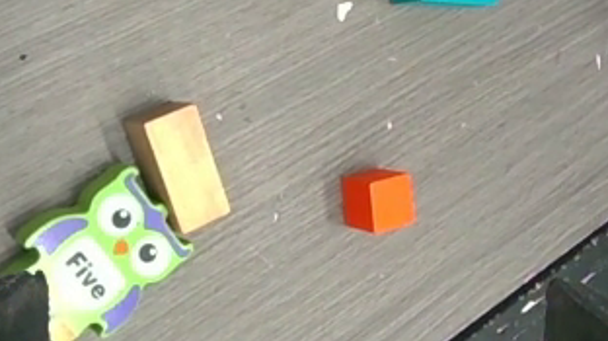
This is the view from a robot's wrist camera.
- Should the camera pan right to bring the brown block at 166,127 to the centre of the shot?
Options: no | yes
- no
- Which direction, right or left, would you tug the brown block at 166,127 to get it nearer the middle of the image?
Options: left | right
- right
